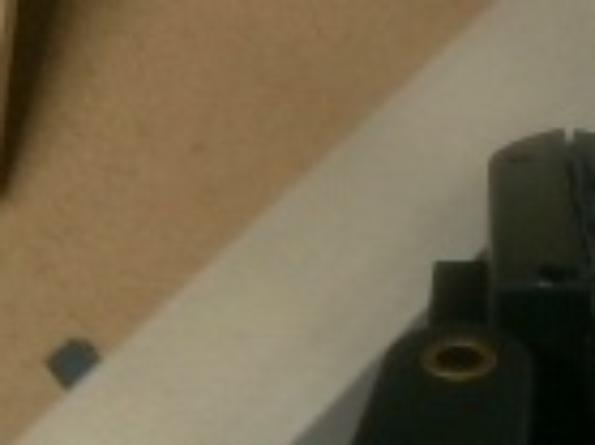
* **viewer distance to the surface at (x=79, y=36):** 0.19 m
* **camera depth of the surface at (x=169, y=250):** 0.17 m
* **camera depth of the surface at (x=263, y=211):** 0.17 m
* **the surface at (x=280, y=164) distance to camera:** 0.17 m
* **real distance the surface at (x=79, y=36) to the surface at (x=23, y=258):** 0.05 m
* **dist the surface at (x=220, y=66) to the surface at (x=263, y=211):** 0.03 m
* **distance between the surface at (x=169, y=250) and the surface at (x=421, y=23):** 0.06 m
